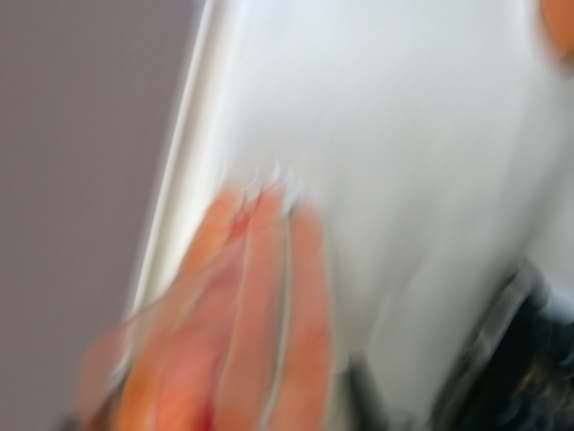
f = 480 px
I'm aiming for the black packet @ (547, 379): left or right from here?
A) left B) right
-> B
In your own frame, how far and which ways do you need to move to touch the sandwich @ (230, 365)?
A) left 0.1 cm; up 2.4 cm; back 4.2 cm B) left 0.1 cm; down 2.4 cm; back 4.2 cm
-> A
